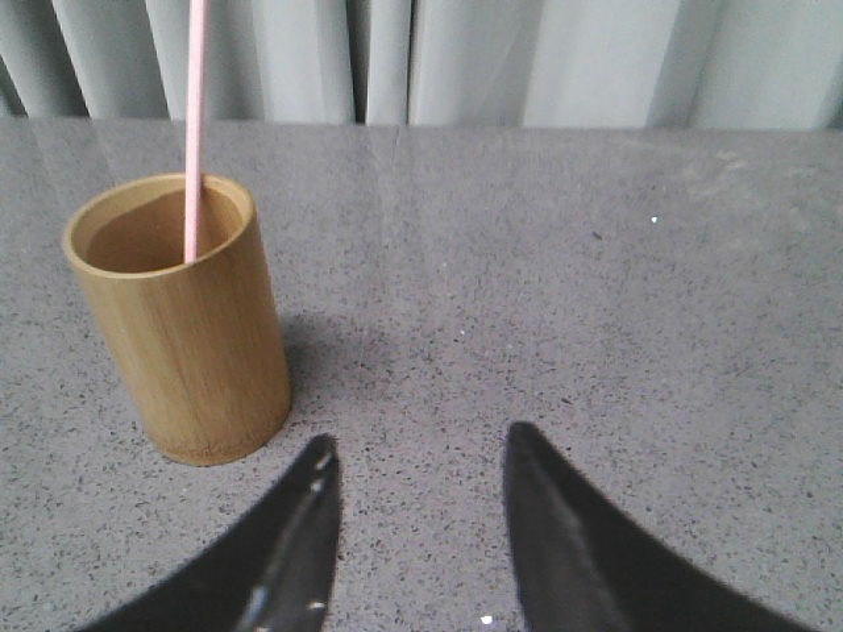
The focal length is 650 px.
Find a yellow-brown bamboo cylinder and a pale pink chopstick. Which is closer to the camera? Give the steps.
Yellow-brown bamboo cylinder: at (191, 329), depth ~ 27.7 cm
Pale pink chopstick: at (191, 187), depth ~ 31.1 cm
Comparison: 27.7 < 31.1
Closer: yellow-brown bamboo cylinder
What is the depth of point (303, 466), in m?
0.098
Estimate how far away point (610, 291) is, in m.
0.450
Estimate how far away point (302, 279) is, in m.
0.461
